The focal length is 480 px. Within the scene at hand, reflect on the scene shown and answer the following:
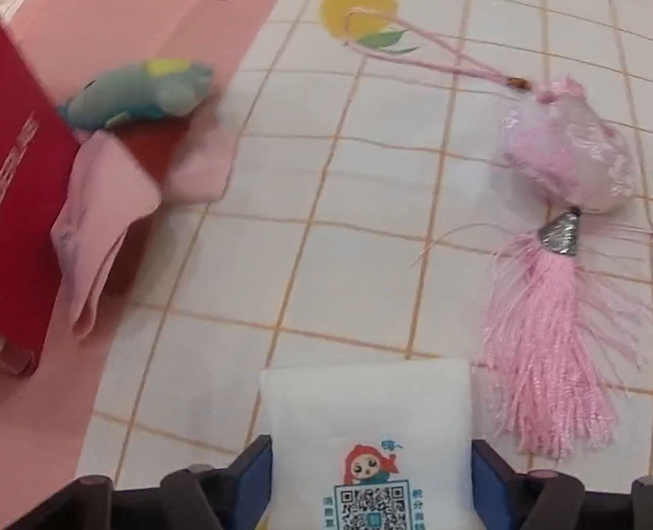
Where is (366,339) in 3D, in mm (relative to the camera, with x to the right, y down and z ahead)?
(14, 26, 174)

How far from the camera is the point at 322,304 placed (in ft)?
0.601

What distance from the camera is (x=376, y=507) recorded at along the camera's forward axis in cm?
11.5

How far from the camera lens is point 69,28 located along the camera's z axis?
318mm

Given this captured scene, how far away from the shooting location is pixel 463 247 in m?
0.188

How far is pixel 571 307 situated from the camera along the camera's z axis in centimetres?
17.0

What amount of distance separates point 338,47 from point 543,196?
0.139 m

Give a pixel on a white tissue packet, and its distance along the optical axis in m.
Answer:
[368,415], 0.125 m

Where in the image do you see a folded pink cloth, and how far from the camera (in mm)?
[108,205], 175 mm

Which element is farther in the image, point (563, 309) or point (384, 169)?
point (384, 169)

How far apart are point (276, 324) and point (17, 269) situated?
0.115 meters

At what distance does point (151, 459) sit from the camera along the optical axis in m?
0.163

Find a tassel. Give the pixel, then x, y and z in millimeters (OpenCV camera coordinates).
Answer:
(568, 162), at (89, -41, 166)

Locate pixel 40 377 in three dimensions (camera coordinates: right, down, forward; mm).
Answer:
(-126, 44, 185)

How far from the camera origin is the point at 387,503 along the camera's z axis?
115mm

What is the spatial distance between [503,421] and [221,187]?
153 mm

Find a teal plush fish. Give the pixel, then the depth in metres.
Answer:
(138, 93), 0.207 metres

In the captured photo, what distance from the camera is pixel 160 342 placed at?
18.5 cm

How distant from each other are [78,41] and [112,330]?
244 mm

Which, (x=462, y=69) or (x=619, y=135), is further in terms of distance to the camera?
(x=462, y=69)
